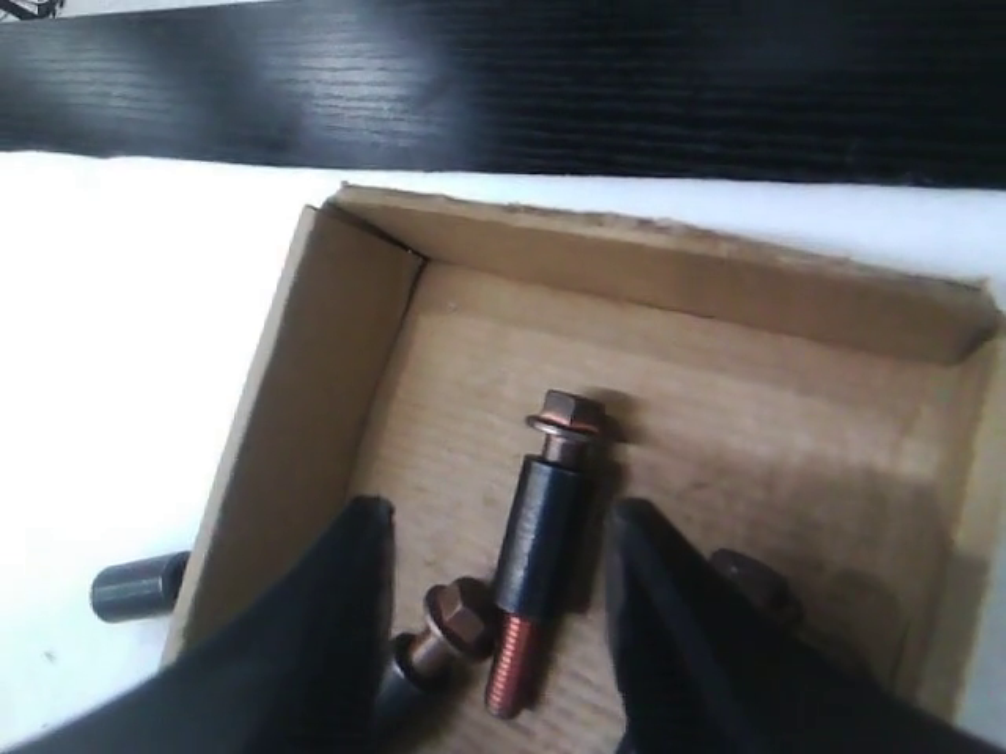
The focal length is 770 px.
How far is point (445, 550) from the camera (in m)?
0.204
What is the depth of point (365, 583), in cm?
9.6
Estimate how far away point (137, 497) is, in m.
0.271
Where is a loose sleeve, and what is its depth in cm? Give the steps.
Location: (139, 586)
Edge pixels: (136, 562), (148, 617)
Size in pixels = sqrt((148 - 136)**2 + (617 - 562)**2) = 56 px
Actual size ~ 1.7 cm
Distance from the camera = focal length * actual size / size in pixels = 770 * 1.7 / 56 = 23.4 cm
